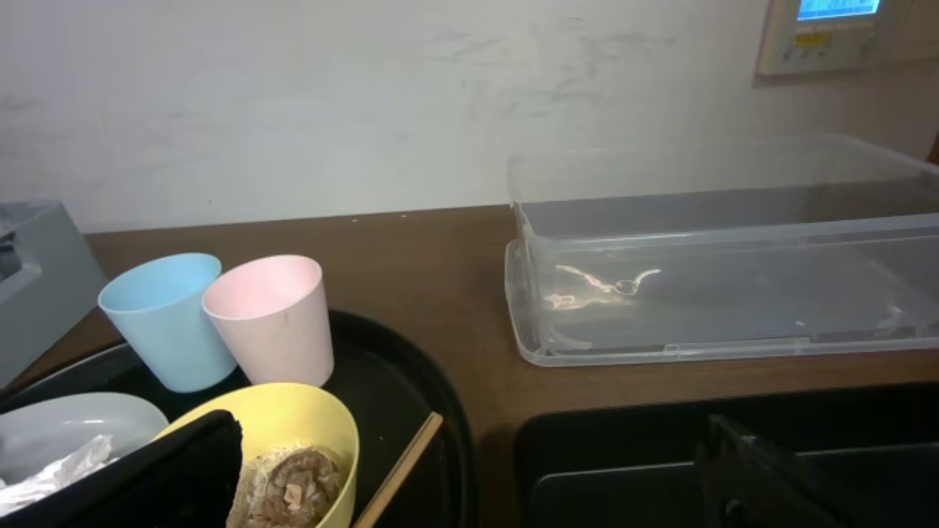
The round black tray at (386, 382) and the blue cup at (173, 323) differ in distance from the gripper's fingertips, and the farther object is the blue cup.
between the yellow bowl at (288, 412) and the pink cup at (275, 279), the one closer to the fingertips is the yellow bowl.
